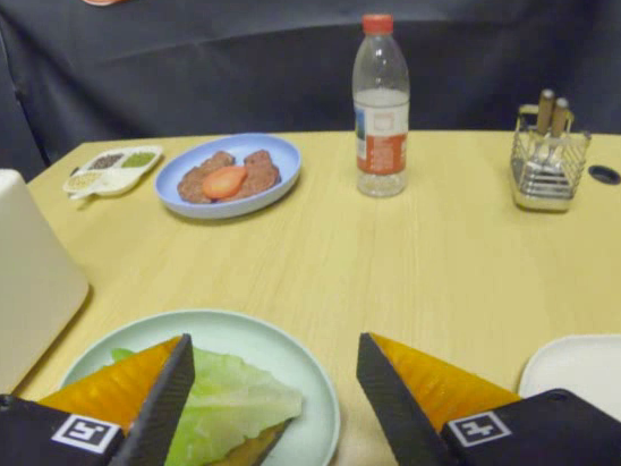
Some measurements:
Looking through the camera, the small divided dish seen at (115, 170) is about 56.3 cm away.
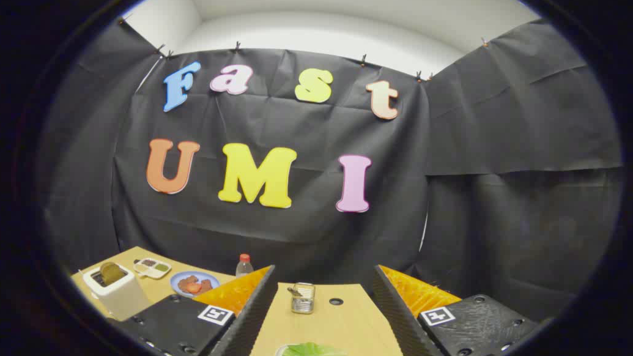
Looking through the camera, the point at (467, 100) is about 67.9 cm away.
